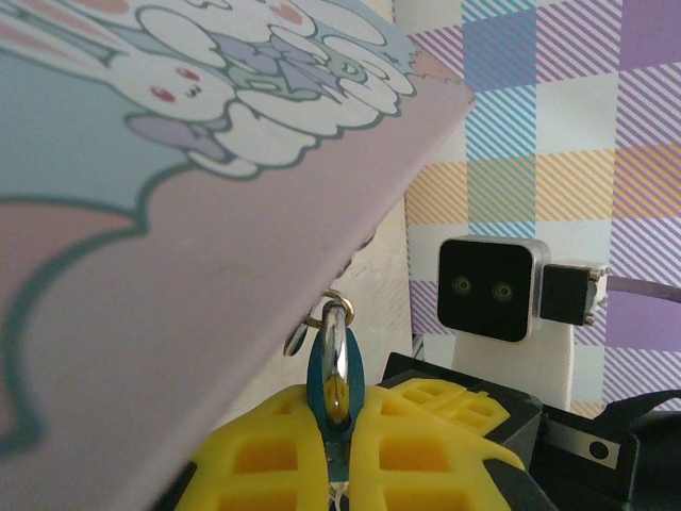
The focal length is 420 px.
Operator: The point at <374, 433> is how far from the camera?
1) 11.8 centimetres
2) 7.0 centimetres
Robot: 2
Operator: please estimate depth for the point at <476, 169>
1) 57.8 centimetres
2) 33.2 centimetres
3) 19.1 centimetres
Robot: 1
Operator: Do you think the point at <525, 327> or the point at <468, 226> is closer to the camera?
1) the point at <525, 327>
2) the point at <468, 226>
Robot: 1
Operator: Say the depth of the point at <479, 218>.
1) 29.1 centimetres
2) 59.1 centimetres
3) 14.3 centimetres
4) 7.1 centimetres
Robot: 2
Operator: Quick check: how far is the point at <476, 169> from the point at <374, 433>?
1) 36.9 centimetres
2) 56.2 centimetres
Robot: 2
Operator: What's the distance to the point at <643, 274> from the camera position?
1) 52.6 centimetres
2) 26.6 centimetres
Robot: 1
